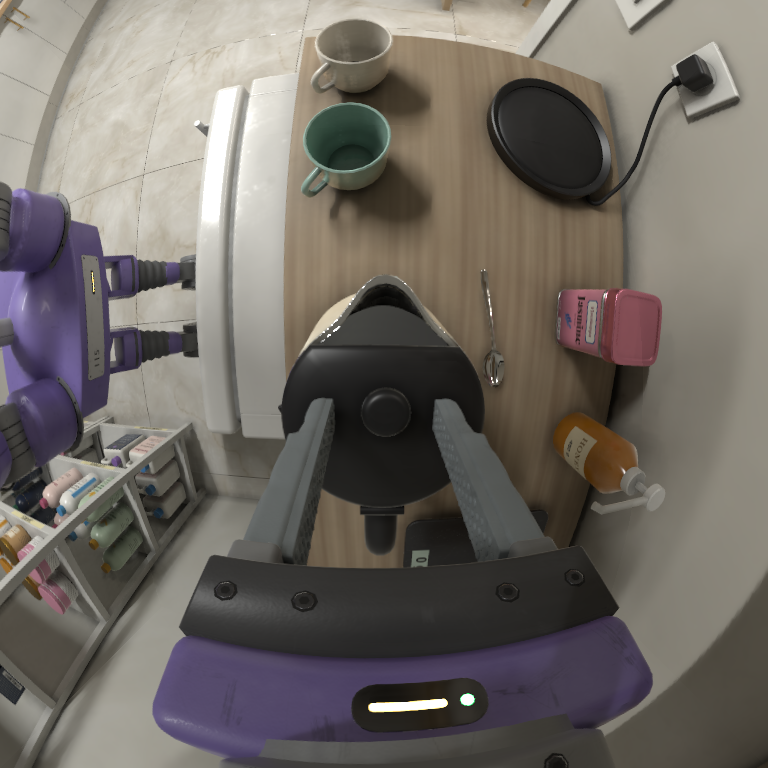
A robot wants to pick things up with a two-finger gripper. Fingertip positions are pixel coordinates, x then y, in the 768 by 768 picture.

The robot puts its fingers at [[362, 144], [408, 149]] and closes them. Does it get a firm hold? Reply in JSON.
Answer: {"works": true}

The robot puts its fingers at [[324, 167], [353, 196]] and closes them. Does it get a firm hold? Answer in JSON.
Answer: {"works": false, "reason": "finger_hits_object"}

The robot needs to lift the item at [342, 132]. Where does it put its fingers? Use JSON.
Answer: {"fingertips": [[304, 163], [392, 162]]}

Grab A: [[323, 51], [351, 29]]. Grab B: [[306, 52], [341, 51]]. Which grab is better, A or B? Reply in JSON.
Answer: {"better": "B", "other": "finger_hits_object"}

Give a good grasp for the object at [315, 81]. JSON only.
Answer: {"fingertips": [[308, 83], [389, 76]]}

